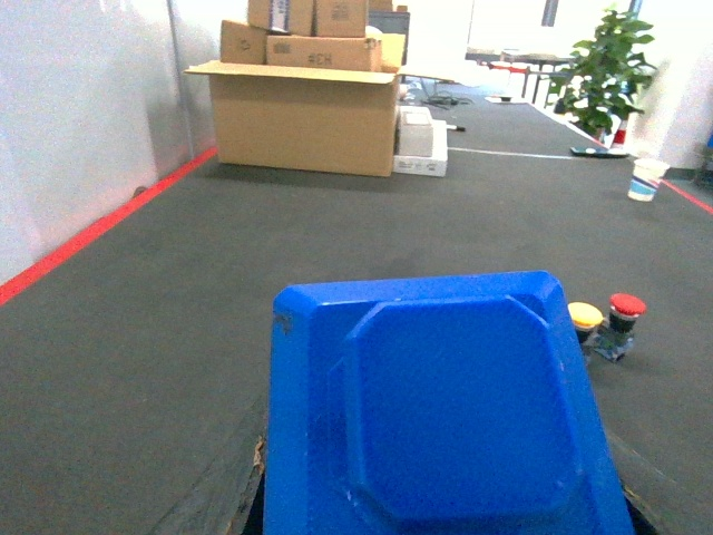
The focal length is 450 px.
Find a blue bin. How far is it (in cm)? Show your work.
Position in the image: (435, 407)
Edges: (271, 403), (594, 403)
Size in the image = 594 - 271 = 323 px
Actual size: about 4.9 cm
Depth = focal length * actual size / size in the image = 450 * 4.9 / 323 = 6.8 cm
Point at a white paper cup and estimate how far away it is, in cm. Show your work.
Position in the image: (650, 169)
Edges: (644, 200), (652, 159)
Size in the image = sqrt((652 - 644)^2 + (200 - 159)^2) = 42 px
Actual size: about 10.0 cm
Depth = focal length * actual size / size in the image = 450 * 10.0 / 42 = 107.1 cm
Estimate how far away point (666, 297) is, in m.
0.71
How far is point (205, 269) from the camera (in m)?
0.72
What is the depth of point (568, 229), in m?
0.93
